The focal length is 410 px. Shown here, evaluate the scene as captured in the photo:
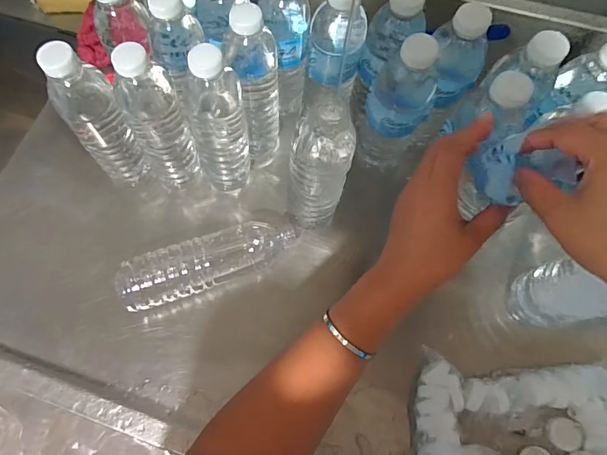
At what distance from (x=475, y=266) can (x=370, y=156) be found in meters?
0.185

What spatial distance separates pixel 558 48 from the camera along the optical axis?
1.247 ft

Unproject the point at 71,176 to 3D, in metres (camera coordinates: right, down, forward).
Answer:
(-0.301, -0.066, 0.508)

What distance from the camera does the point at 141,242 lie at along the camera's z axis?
0.515 meters

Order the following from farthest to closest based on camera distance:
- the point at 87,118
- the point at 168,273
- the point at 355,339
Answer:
1. the point at 168,273
2. the point at 87,118
3. the point at 355,339

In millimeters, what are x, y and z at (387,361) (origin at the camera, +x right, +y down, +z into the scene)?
(95, 155, 494)

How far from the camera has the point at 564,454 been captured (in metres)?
0.447

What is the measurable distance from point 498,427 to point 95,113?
524 millimetres

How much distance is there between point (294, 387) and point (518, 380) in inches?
10.72

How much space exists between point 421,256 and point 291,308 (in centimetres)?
20.3

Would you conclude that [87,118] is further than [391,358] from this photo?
No

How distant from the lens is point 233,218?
0.520 meters

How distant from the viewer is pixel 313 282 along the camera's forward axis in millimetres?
503

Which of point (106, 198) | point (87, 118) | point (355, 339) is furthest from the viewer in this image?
point (106, 198)

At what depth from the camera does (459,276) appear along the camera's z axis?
50.6 centimetres

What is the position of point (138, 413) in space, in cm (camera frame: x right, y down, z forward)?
(-17.7, 19.8, 43.0)

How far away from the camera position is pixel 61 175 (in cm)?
50.4

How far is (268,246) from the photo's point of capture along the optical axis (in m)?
0.497

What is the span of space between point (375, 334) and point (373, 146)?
0.278 meters

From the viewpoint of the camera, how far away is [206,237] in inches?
19.21

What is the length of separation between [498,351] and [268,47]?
16.60 inches

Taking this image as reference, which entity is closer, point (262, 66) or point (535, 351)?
point (262, 66)
